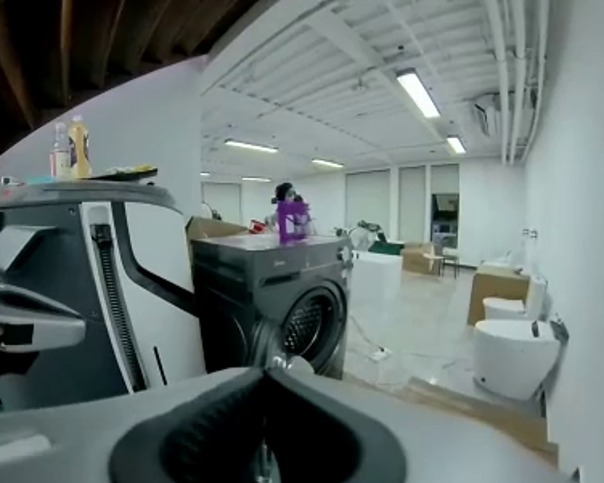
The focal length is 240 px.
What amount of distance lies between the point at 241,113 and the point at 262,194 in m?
1.79

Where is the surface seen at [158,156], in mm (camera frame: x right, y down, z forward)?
(-1134, -702, 1691)

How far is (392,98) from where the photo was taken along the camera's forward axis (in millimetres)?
3042

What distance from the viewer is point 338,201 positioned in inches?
220.73

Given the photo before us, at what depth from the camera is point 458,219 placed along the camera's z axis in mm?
4895

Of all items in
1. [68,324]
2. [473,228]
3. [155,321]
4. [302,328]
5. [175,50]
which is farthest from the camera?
[473,228]

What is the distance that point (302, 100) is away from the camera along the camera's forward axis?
10.365 ft

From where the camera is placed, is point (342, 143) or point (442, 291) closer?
point (442, 291)

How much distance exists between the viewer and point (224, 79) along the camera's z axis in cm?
244.4

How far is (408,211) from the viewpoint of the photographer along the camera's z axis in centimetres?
519.0

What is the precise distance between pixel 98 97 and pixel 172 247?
5.256ft

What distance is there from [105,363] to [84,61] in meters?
1.64

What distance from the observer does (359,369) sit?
6.072 ft

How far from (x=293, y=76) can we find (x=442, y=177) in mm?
4077

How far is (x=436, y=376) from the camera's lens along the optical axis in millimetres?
1696

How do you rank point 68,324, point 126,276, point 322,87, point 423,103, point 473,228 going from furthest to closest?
point 473,228 > point 322,87 > point 423,103 > point 126,276 > point 68,324

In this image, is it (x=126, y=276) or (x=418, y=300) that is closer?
(x=126, y=276)

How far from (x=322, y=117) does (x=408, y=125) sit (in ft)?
5.00

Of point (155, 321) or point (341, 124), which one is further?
point (341, 124)

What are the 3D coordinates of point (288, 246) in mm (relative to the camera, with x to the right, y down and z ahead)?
(-46, 17, 839)

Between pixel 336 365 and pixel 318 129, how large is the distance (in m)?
4.05

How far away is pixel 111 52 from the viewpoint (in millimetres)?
1054

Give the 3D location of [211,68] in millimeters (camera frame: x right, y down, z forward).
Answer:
(-790, -1625, 1888)
